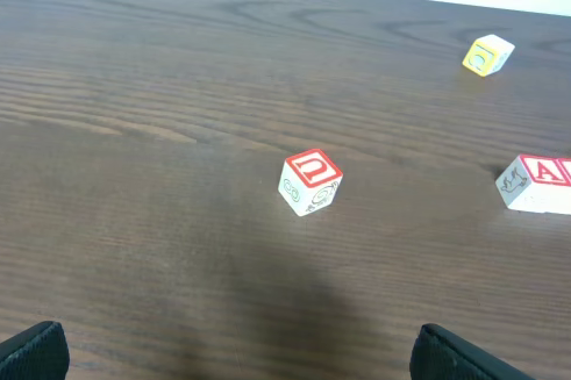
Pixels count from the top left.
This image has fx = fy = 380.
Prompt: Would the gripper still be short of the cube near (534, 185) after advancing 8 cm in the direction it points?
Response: Yes.

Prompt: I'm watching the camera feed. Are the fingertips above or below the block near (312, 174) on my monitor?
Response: In the photo, the fingertips are below the block near (312, 174).

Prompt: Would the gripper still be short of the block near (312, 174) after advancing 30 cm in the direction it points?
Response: No.

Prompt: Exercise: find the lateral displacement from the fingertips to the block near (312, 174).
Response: From here, 5.1 cm right.

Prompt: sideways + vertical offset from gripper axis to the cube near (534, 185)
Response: Move the gripper 21.4 cm right and 3.0 cm down.

